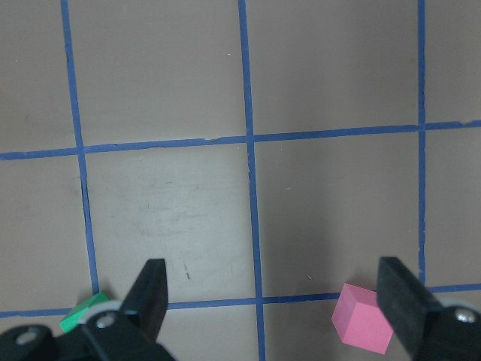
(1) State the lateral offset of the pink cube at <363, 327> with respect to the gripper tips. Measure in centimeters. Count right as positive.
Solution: 13.4
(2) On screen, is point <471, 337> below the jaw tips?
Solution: yes
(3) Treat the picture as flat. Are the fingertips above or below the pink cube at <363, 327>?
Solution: above
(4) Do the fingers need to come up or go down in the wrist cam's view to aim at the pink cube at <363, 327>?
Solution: down
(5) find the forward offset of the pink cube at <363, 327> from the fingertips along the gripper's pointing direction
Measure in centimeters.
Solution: 26.1
